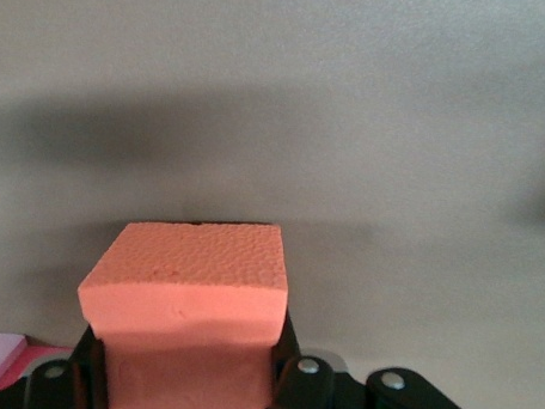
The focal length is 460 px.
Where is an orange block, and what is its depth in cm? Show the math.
Position in the image: (185, 300)
Edges: (95, 330), (280, 330)
Apparent size = 280 - 95 = 185 px
Actual size ~ 5.1 cm
Distance = focal length * actual size / apparent size = 460 * 5.1 / 185 = 12.7 cm
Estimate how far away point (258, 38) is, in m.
0.167
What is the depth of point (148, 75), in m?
0.176
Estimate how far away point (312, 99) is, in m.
0.170
